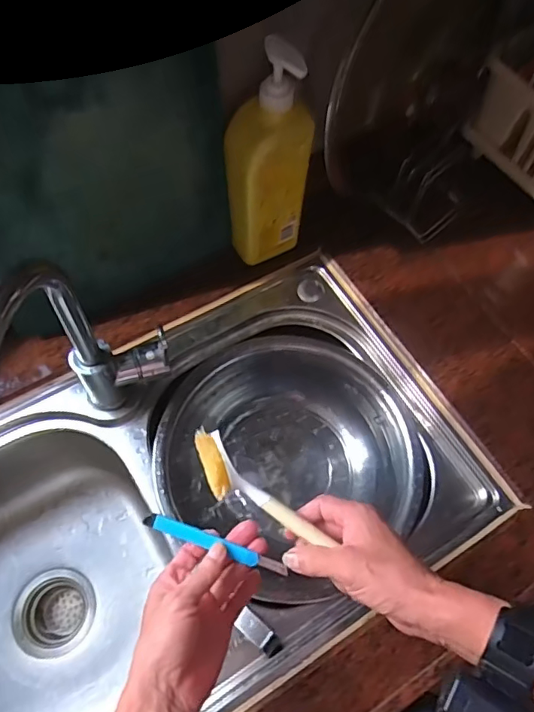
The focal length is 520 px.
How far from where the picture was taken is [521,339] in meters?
0.68

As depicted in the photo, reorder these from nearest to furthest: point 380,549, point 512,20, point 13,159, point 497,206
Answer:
point 380,549
point 13,159
point 512,20
point 497,206

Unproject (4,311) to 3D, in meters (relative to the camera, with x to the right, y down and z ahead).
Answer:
(-0.182, -0.031, 0.358)

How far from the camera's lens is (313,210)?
734 mm

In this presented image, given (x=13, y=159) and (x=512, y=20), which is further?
(x=512, y=20)

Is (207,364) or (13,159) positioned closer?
(13,159)

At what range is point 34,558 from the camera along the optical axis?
74.4 cm

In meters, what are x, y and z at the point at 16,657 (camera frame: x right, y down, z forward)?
(-0.330, 0.396, 0.682)

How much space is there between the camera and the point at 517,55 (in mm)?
709

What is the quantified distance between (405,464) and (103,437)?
37.4 centimetres

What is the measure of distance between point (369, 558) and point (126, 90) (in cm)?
46.8

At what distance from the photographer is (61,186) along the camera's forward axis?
1.717 feet

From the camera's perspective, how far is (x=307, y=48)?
60.2cm

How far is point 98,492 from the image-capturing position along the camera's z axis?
0.78m

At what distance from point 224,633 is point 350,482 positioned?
0.30 m

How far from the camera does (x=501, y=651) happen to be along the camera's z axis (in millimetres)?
358

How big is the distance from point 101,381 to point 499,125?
657mm

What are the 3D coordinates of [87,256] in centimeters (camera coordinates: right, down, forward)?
(-21.4, -11.9, 61.7)

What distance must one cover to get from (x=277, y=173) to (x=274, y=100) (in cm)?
7.6

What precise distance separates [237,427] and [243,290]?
19.0cm

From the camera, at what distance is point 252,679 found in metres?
0.52

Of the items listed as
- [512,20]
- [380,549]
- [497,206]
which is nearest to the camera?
[380,549]

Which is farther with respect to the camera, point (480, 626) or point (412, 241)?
point (412, 241)
